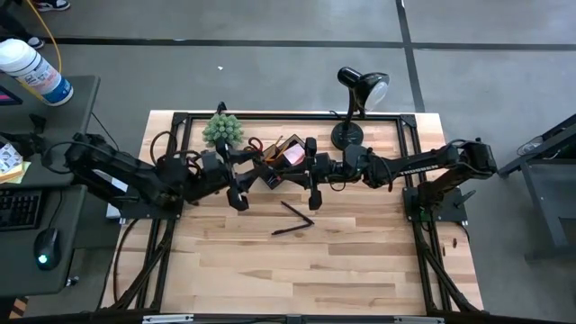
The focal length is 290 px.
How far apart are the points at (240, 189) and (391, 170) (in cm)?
37.7
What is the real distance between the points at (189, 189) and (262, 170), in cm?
17.5
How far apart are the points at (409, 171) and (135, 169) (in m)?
0.669
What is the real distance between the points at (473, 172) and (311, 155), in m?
0.384
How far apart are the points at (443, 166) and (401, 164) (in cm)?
9.2
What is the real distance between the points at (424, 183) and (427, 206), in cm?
7.6
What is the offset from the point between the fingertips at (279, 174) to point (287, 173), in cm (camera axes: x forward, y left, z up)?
0.8, -2.1, 0.2
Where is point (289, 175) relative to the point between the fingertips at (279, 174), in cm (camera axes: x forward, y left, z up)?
-1.1, -2.6, -0.4
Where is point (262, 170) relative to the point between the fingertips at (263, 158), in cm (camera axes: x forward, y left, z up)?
-0.9, 0.1, -2.7
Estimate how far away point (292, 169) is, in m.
0.745
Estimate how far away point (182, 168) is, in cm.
61.4
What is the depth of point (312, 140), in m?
0.763
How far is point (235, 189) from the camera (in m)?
0.625
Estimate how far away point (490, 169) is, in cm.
66.6
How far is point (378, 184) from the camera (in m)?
0.745
